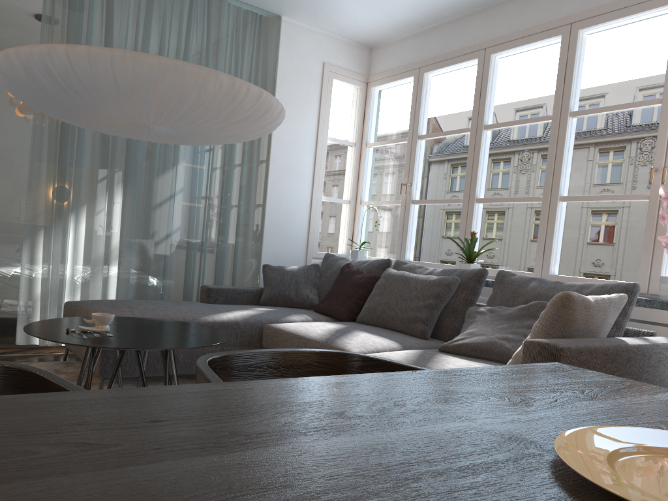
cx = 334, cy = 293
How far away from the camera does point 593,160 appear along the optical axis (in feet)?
188

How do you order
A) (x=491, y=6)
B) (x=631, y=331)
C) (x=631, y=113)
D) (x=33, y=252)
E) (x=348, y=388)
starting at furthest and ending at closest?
(x=631, y=113)
(x=491, y=6)
(x=33, y=252)
(x=631, y=331)
(x=348, y=388)

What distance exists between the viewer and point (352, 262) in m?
4.46

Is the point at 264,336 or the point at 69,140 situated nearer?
the point at 264,336

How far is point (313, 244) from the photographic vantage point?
5.19m

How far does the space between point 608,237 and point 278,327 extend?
5957 cm

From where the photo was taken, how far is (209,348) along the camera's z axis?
3.49m

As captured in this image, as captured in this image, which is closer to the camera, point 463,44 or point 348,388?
point 348,388

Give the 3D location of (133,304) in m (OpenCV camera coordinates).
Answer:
(-1.29, 0.07, 3.71)

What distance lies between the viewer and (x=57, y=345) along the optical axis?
4053 millimetres

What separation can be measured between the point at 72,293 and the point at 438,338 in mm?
2561

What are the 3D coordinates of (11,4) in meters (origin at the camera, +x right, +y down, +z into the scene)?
(-2.05, -1.84, 3.67)

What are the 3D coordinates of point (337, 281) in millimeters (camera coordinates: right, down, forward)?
(26, -91, 4233)

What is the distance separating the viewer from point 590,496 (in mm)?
574

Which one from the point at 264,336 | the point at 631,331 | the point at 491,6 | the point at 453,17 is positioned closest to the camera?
the point at 631,331

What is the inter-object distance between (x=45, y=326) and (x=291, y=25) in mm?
3481

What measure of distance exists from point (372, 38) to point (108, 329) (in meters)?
3.77

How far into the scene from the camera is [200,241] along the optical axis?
180 inches

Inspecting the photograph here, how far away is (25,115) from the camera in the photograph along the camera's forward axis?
378 cm

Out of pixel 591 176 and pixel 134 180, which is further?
pixel 591 176

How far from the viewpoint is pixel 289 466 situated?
580 millimetres

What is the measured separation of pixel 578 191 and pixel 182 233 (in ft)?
199

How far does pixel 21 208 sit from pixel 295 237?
84.1 inches
